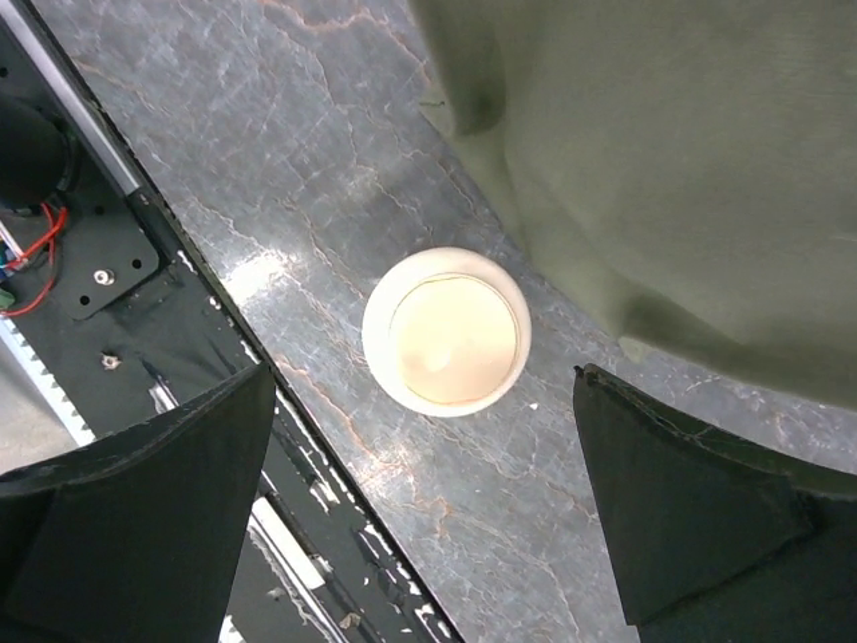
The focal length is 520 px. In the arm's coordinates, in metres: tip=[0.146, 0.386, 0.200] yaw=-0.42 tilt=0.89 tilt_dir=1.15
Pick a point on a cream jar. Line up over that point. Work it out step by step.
Cream jar: at (446, 331)
Where the gripper would land: (422, 372)
Offset right in the picture ≈ 0.008 m
Offset up in the picture ≈ 0.014 m
Picture right, in the arm's axes = (cos(yaw), sin(yaw)) = (cos(-0.42), sin(-0.42)) = (0.913, -0.408)
Picture up, in the arm's axes = (-sin(yaw), cos(yaw)) = (0.408, 0.913)
Move = offset right * picture right + offset up * picture up = 0.008 * (0.913, -0.408) + 0.014 * (0.408, 0.913) = (0.013, 0.010) m
Target = tip + move = (0.146, 0.386) + (0.013, 0.010) = (0.159, 0.396) m
Distance to move = sqrt(0.013^2 + 0.010^2) = 0.016 m
Already lined up (within 0.02 m)? 0.016 < 0.02, so yes
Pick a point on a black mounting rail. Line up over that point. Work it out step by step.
Black mounting rail: at (121, 281)
Where the gripper would land: (422, 372)
Offset right in the picture ≈ -0.189 m
Offset up in the picture ≈ 0.043 m
Picture right, in the arm's axes = (cos(yaw), sin(yaw)) = (cos(-0.42), sin(-0.42)) = (0.913, -0.408)
Picture up, in the arm's axes = (-sin(yaw), cos(yaw)) = (0.408, 0.913)
Move = offset right * picture right + offset up * picture up = -0.189 * (0.913, -0.408) + 0.043 * (0.408, 0.913) = (-0.155, 0.116) m
Target = tip + move = (0.146, 0.386) + (-0.155, 0.116) = (-0.009, 0.502) m
Distance to move = sqrt((-0.155)^2 + 0.116^2) = 0.194 m
Already lined up (within 0.02 m)? 0.194 >= 0.02, so no
